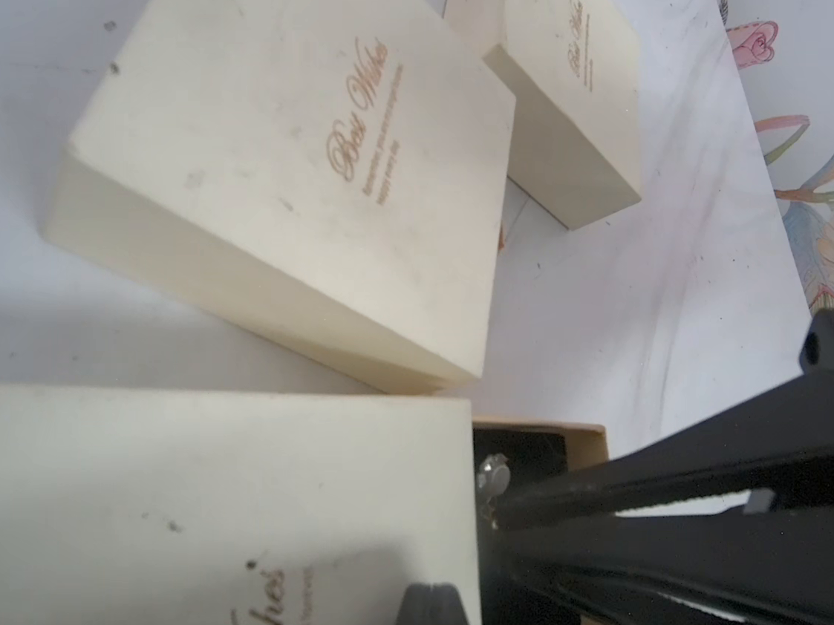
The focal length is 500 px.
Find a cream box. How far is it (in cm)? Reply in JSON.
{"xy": [281, 176], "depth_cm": 9.7}
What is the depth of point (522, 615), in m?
0.133
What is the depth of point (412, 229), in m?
0.116
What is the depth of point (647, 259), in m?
0.285
